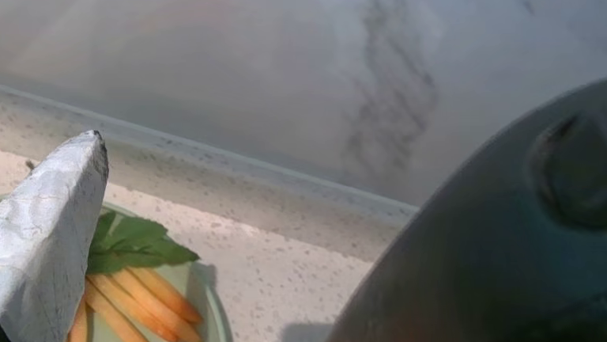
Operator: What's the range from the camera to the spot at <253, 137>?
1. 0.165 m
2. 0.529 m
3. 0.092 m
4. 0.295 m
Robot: 4
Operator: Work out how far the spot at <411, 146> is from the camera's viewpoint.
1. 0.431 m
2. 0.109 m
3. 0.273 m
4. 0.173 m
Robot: 3
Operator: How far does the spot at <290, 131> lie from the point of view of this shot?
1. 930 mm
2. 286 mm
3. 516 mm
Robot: 2
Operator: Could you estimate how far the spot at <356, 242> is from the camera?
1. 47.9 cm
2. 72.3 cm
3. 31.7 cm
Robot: 3
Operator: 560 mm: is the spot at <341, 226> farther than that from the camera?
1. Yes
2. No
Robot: 2
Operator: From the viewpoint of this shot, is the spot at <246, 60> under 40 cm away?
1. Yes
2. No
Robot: 1
